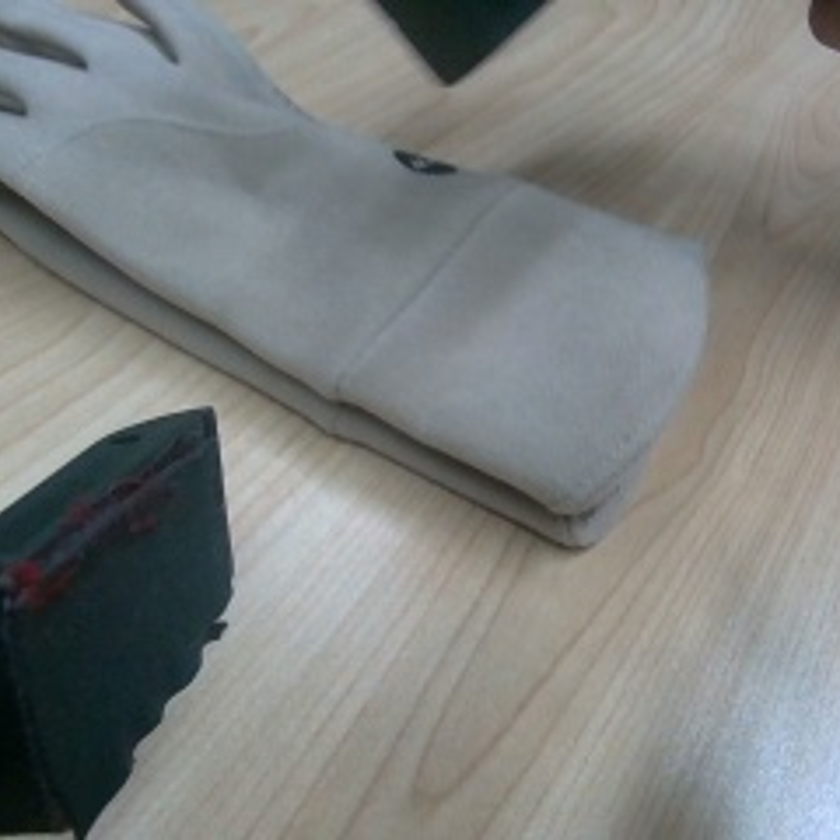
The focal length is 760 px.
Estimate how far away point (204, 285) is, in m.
0.168
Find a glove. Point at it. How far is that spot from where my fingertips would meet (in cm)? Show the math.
Where the fingertips would meet: pixel (572, 471), depth: about 11.4 cm
Glove: pixel (295, 264), depth: about 17.0 cm
Ahead = object depth - fingertip depth = 17.0 - 11.4 = 5.6 cm
Right of the fingertips: about -5.7 cm
Down from the fingertips: about -4.2 cm
Distance = sqrt(ahead^2 + right^2 + down^2) = sqrt(5.6^2 + (-5.7)^2 + (-4.2)^2) = 9.0 cm
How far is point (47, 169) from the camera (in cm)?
17.3
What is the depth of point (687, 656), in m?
0.135
